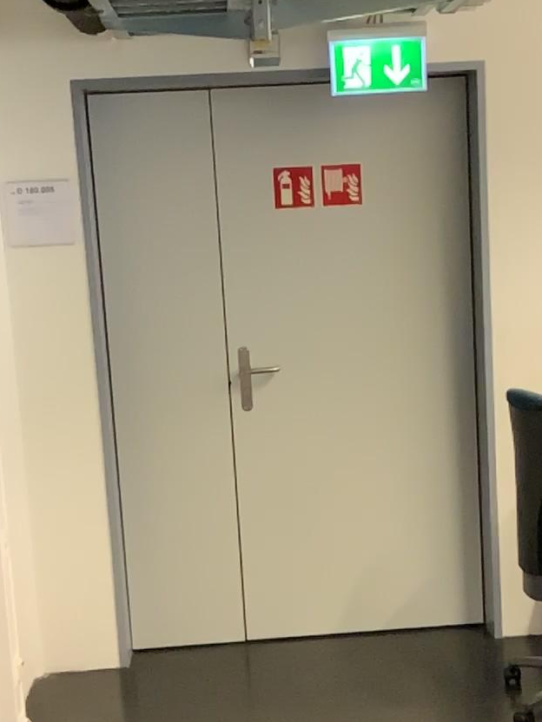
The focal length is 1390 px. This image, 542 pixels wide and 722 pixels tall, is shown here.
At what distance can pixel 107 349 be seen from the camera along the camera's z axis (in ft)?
16.0

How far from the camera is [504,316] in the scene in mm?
4785

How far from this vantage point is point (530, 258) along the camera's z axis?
4.78m

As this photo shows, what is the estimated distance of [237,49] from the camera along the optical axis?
4593 millimetres

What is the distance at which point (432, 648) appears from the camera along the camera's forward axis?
16.0 feet

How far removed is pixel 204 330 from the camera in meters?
4.95

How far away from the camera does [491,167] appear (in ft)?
15.5

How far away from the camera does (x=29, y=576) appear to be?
4.57m

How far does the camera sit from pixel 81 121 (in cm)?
478
